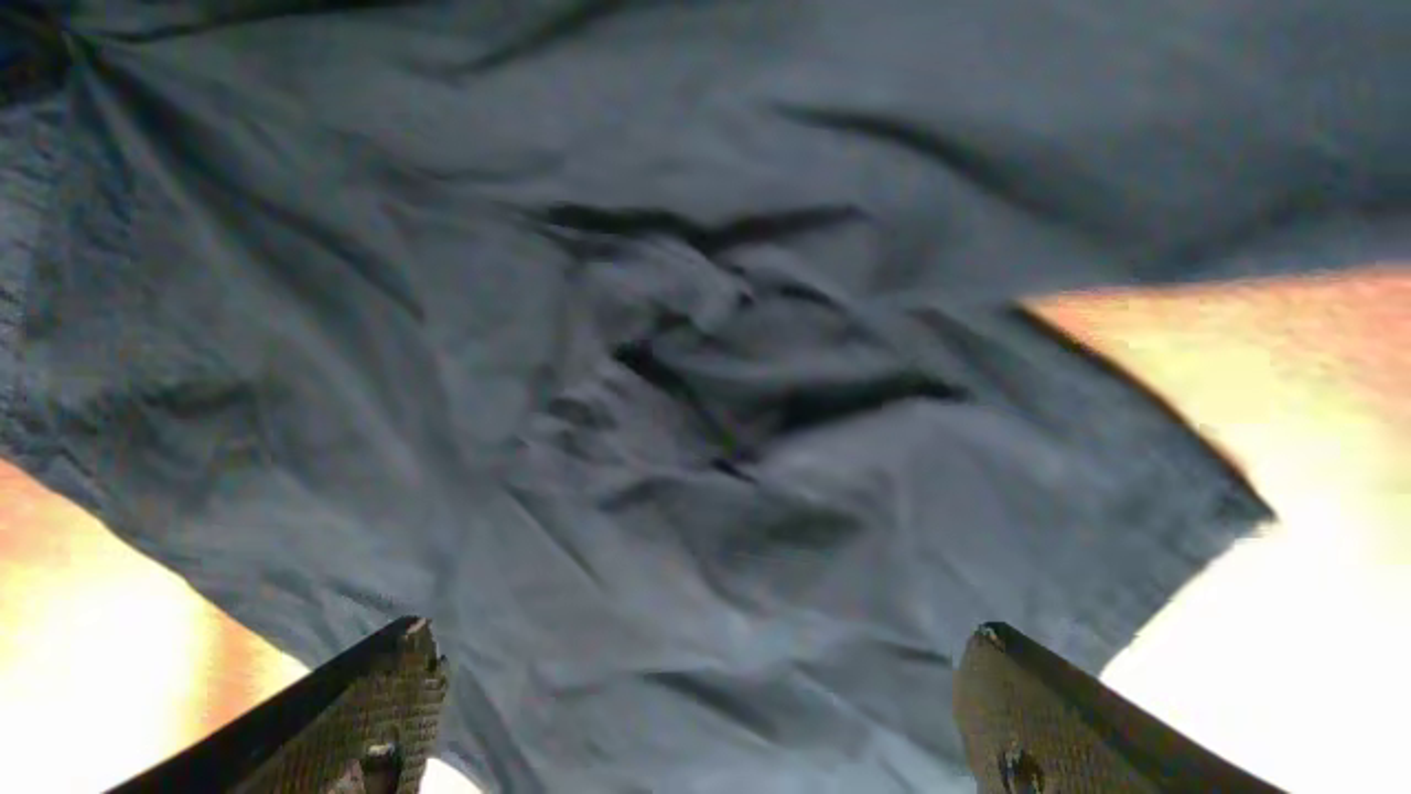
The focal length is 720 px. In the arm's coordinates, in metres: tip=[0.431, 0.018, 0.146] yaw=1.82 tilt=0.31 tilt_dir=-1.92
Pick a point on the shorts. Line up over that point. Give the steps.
Shorts: pixel (662, 334)
Spot straight below the gripper: (821, 385)
Gap right in the image: about -0.056 m
Gap up in the image: about 0.014 m
Image right, in the arm's axes = (cos(yaw), sin(yaw)) = (cos(1.82), sin(1.82)) = (-0.247, 0.969)
Image up, in the arm's axes = (-sin(yaw), cos(yaw)) = (-0.969, -0.247)
Move = gap right * image right + gap up * image up = -0.056 * (-0.247, 0.969) + 0.014 * (-0.969, -0.247) = (0.000, -0.058) m
New position = tip + move = (0.431, 0.018) + (0.000, -0.058) = (0.431, -0.040) m
Length of the move = sqrt(0.000^2 + (-0.058)^2) = 0.058 m
Already lined up (within 0.02 m)? 0.058 >= 0.02, so no
